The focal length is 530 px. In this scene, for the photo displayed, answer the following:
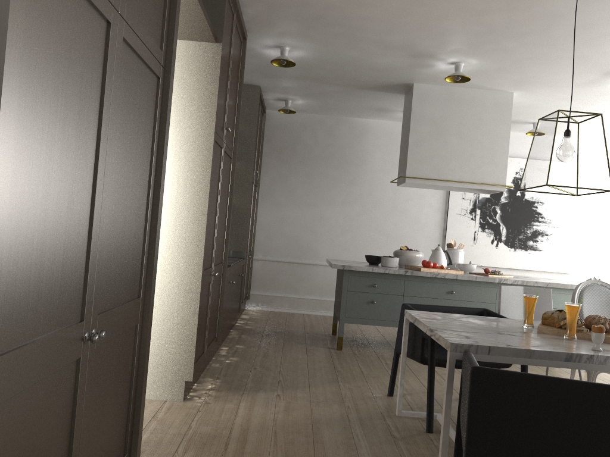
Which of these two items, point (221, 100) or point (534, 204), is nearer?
point (221, 100)

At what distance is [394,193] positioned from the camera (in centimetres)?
630

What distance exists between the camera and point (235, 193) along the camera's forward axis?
522cm

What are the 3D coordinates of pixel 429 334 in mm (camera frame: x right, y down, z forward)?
(560, 479, 2381)

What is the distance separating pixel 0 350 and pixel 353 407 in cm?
232

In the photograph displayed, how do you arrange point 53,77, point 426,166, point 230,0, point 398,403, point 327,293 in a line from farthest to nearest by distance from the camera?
1. point 327,293
2. point 426,166
3. point 230,0
4. point 398,403
5. point 53,77

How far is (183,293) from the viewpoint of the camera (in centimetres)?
283

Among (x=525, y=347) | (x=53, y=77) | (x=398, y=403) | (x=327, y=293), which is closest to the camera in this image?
(x=53, y=77)

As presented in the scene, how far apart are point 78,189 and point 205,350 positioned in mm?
2273

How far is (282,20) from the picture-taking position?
140 inches

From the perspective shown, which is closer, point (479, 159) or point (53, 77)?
point (53, 77)

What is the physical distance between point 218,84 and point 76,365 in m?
1.90

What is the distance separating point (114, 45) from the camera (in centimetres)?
135

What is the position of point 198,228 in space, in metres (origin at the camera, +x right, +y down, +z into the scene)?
(-0.57, 0.00, 2.83)

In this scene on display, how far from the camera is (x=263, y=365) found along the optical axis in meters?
3.73

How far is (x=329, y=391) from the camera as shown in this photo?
10.6 ft

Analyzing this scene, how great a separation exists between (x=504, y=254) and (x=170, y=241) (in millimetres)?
4632

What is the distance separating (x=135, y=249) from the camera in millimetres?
1716

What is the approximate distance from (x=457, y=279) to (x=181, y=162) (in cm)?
264

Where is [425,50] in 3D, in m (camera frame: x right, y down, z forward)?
(0.89, -1.31, 3.90)

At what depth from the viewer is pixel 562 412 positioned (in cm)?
157

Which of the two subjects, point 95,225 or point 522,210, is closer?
point 95,225

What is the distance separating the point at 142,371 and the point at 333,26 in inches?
105
